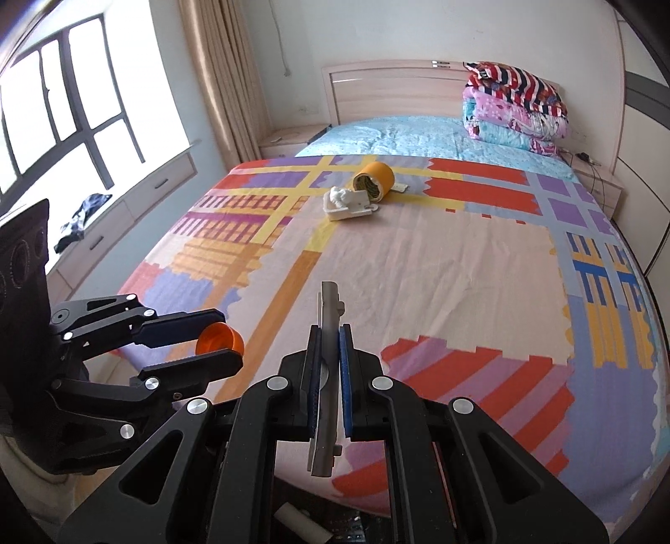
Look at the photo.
Operator: how far apart the point at (534,204) and the point at (290,378)
Measure in cm. A rough figure will do. Format: JSON
Robot: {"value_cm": 40}
Operator: how far apart the point at (450,393) and the point at (187,366)
Measure in cm. A rough figure will do. Format: JSON
Robot: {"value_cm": 18}
Operator: how far apart the point at (205,255) and the point at (403,183)
Measure in cm. A rough figure will do. Format: JSON
Robot: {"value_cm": 32}
Operator: How far does the point at (403,183) lie from the point of view of this shot (cm)? A rough figure will do. Format: JSON
Robot: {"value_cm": 37}
Operator: Can you tell me whether the point at (205,255) or the point at (321,267) is closer to the camera? Format: JSON
Robot: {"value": "point at (321,267)"}
Operator: The point at (450,393) is further than the point at (187,366) by how much (cm)? A rough figure will do. Format: JSON
Robot: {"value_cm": 6}
Operator: Give me the range from the camera to the point at (534,204). Measure in cm. A rough figure will do. Format: JSON
Robot: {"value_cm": 29}
